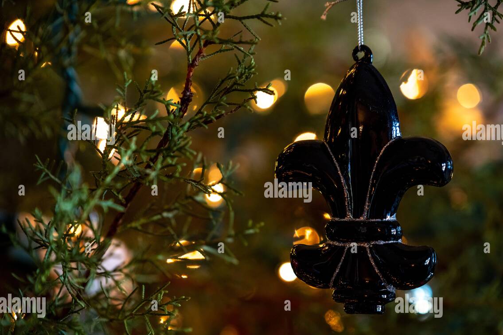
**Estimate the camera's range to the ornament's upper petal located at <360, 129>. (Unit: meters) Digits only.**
0.278

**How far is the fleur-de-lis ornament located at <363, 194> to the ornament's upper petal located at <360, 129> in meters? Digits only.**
0.028

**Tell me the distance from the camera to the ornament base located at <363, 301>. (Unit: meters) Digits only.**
0.279

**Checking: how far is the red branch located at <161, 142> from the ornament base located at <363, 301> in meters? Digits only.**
0.109

